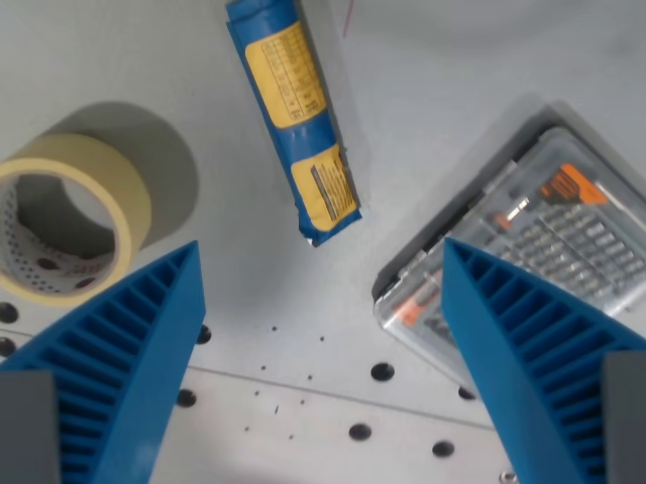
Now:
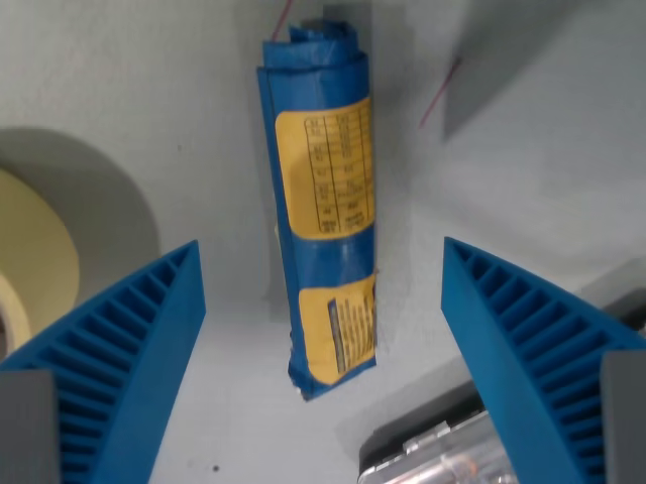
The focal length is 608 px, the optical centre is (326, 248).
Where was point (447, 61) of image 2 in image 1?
out of view
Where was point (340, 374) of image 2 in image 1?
[334, 222]
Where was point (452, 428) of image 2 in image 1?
[428, 252]
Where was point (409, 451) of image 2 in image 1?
[402, 277]
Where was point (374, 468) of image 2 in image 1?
[382, 297]
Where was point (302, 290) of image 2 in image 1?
[292, 165]
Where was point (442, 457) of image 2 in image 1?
[426, 275]
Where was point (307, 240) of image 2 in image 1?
[285, 128]
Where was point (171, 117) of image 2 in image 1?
[182, 73]
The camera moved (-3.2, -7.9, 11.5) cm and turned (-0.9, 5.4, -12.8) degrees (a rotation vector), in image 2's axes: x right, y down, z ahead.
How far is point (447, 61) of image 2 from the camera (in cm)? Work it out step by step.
Match in image 1: out of view, so can't triangulate
Depth by eye: about 22.8 cm
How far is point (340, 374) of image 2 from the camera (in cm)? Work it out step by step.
Match in image 1: (334, 222)
Lens distortion: small
With the camera's turn undone = (334, 222) rotated by (0.9, -5.4, 12.8) degrees = (284, 208)
Shift in y = 208 - 374 = -166 px
Pixels from centre = 208 - 248 = -40 px
Depth = (focal length * move down - pixels from centre * move ahead) / shift = (608 * (-7.9) - (-40) * 11.5) / (-166) = (-4803.2 - (-460)) / (-166) = -4343.2 / (-166) = 26.2 cm
